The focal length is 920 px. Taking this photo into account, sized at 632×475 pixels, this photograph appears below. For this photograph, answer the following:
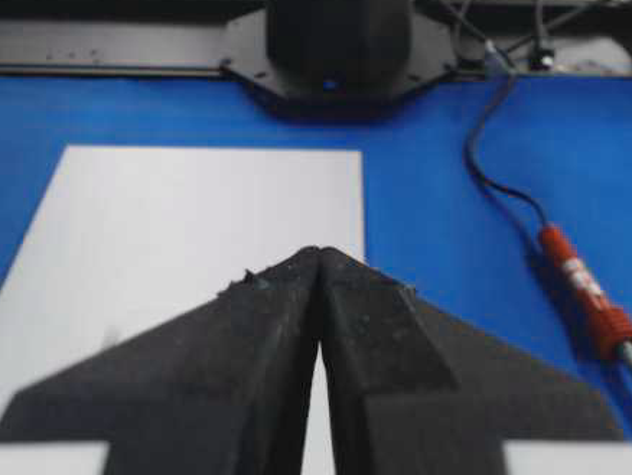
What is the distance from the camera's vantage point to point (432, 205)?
64.3cm

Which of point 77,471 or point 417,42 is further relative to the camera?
point 417,42

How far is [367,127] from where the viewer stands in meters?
0.732

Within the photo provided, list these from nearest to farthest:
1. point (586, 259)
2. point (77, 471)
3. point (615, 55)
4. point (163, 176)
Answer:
point (77, 471) → point (586, 259) → point (163, 176) → point (615, 55)

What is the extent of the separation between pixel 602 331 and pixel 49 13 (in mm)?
634

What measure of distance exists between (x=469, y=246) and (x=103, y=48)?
1.363 feet

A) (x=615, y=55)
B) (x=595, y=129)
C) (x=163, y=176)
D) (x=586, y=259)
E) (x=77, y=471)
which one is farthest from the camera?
(x=615, y=55)

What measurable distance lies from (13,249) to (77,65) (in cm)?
26.1

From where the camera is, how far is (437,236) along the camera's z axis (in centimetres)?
61.4

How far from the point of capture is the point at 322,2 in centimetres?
70.5

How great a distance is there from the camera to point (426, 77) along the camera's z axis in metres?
0.751

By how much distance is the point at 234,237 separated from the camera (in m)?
0.605

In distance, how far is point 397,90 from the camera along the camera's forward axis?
73.4 centimetres

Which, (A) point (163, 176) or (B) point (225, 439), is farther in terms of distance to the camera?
(A) point (163, 176)

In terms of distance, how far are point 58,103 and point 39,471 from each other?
28.78 inches

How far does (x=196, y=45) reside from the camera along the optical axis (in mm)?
841

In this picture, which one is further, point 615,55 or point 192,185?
point 615,55

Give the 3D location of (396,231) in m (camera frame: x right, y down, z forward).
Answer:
(0.054, -0.004, 0.616)

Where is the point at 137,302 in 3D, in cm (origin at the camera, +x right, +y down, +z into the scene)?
(-10.7, 3.9, 54.9)

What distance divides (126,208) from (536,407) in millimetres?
577

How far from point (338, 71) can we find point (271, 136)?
3.05 inches

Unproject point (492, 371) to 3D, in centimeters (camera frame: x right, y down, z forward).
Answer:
(1.7, 1.3, 8.6)

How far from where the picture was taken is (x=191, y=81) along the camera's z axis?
0.795 meters
